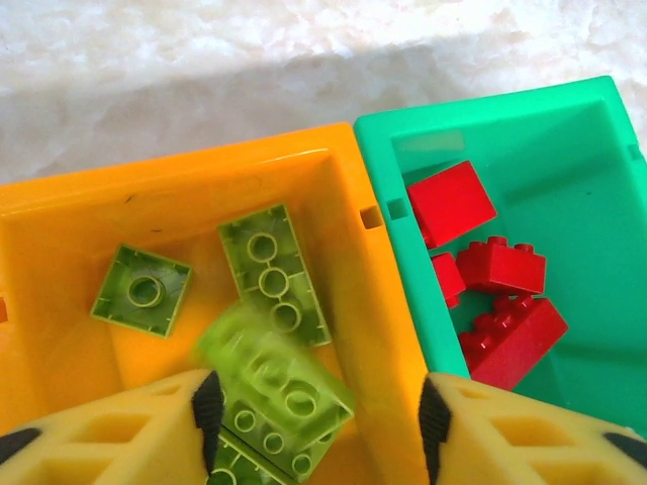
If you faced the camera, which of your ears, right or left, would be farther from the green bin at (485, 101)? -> right
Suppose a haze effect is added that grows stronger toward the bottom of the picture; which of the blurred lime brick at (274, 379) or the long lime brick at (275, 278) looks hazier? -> the blurred lime brick
